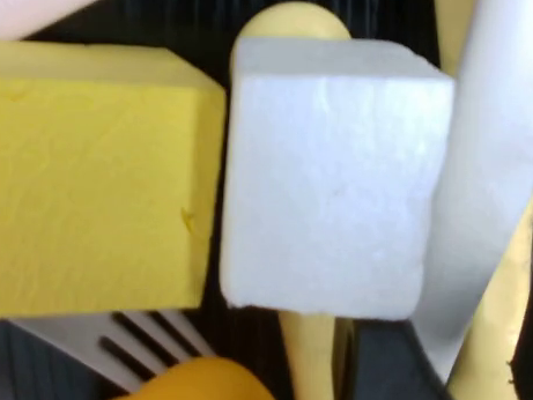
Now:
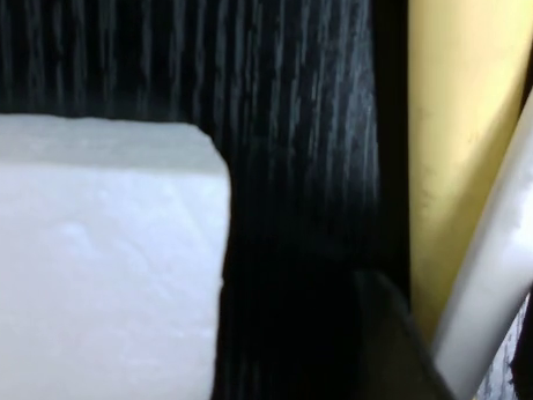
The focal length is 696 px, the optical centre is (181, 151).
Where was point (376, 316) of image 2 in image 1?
on the gripper
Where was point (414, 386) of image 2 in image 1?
on the gripper
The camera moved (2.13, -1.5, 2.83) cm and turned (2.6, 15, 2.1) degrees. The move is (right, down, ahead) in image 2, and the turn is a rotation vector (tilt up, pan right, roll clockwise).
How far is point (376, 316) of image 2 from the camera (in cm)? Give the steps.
In image 1: it moves with the camera, so can't triangulate
Depth ≈ 9.5 cm
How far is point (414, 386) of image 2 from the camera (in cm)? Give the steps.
In image 1: it moves with the camera, so can't triangulate
Depth ≈ 7.8 cm
